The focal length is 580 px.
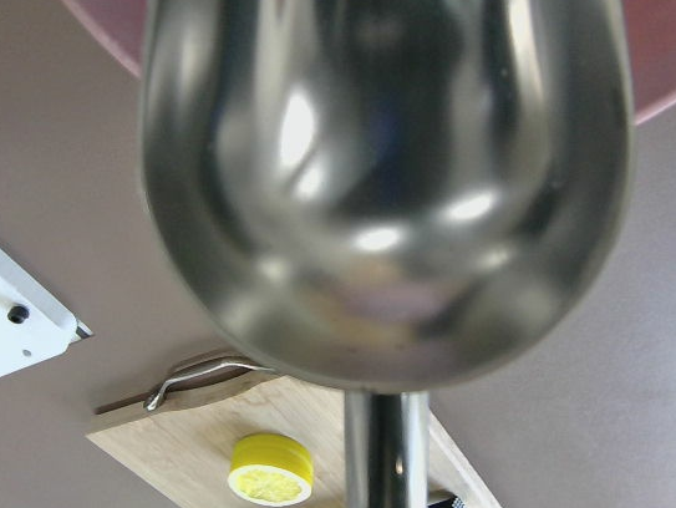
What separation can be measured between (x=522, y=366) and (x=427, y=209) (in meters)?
0.26

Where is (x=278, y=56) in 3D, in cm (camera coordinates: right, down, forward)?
(-1.4, -4.6, 13.2)

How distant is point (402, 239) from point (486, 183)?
0.02 metres

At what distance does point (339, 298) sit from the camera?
0.14 m

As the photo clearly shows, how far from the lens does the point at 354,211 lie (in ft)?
0.44

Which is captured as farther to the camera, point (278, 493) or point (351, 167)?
point (278, 493)

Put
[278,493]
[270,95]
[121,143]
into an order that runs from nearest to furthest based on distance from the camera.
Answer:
[270,95] < [121,143] < [278,493]

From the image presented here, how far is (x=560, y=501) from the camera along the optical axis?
462 millimetres

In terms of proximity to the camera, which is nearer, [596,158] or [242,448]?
[596,158]

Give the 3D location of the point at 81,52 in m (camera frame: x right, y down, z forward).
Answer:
(-0.114, -0.089, 0.252)

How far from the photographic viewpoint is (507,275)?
140 mm

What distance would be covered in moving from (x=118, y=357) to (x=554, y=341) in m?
0.28

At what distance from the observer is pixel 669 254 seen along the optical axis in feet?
0.98

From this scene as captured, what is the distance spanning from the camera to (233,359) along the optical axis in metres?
0.37

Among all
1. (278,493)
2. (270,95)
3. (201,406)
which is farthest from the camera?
(278,493)

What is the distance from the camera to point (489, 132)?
13.4 cm

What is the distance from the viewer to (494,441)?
0.42 m

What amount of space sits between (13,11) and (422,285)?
222 mm

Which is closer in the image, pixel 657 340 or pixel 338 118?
pixel 338 118

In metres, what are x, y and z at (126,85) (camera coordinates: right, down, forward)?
(-0.096, -0.077, 0.260)

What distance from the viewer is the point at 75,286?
348 millimetres

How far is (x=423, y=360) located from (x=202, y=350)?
0.889ft

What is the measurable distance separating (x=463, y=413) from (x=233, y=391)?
0.16m
